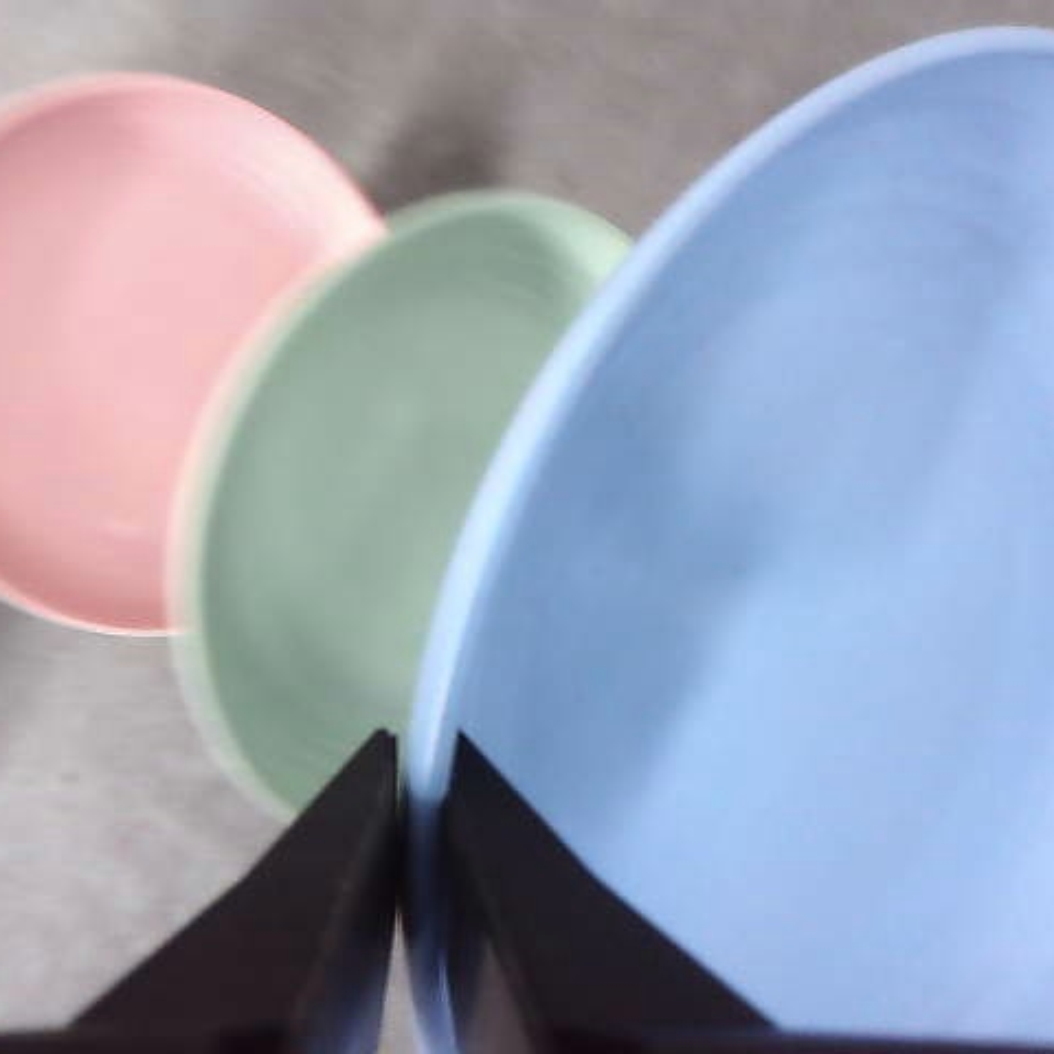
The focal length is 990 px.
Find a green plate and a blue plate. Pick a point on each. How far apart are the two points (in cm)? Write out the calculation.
Green plate: at (359, 433), depth ≈ 28.6 cm
Blue plate: at (763, 631), depth ≈ 16.0 cm
Offset in the image plane ≈ 8.4 cm
Depth offset = 28.6 − 16.0 = 12.6 cm
Distance = √(offset in the image plane² + depth offset²) = √(8.4² + 12.6²) = 15.1 cm
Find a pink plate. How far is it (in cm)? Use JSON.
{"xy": [75, 268], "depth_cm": 35.7}
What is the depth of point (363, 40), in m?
0.47
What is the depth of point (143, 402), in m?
0.38
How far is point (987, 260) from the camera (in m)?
0.16
